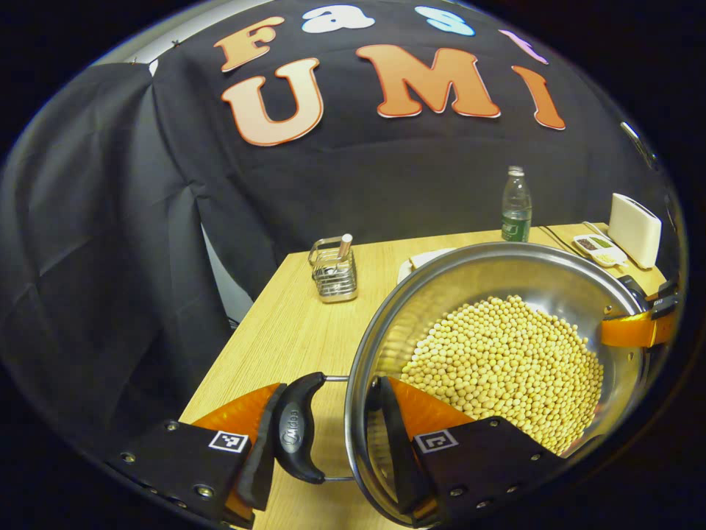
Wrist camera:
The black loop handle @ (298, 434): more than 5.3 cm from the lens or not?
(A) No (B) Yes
B
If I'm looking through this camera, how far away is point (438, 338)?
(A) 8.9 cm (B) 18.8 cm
B
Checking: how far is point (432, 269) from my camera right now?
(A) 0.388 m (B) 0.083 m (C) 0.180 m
C
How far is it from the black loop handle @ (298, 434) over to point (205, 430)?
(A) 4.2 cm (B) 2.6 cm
A
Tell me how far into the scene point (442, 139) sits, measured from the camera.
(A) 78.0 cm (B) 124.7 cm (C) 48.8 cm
C
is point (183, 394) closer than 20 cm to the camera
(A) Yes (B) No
B
